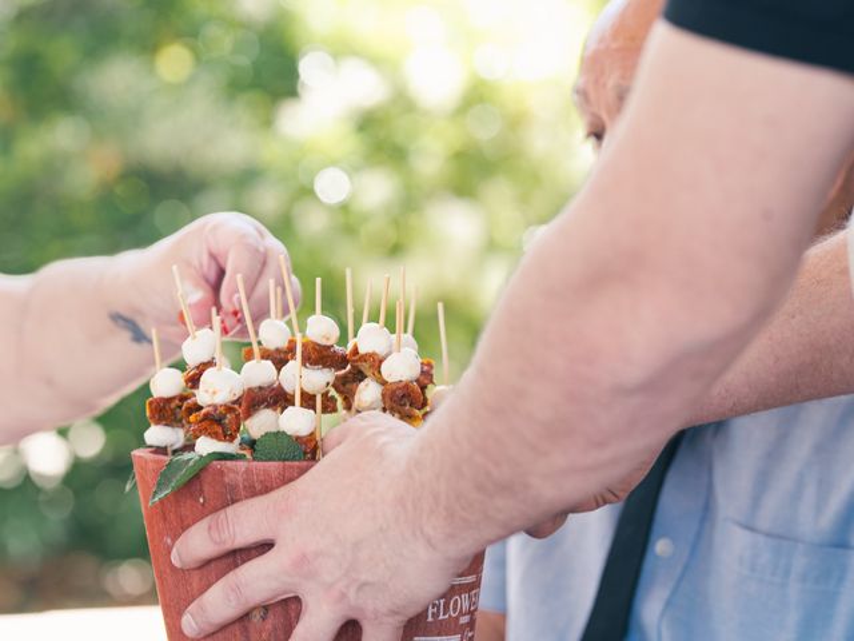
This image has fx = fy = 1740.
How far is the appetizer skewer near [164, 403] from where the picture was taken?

1.170 m.

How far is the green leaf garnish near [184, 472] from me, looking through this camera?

1.057 m.

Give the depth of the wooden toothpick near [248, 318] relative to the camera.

1.174 m.

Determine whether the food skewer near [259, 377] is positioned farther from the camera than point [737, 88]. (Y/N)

Y.

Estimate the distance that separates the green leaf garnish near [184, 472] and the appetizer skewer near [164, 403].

0.122 m.

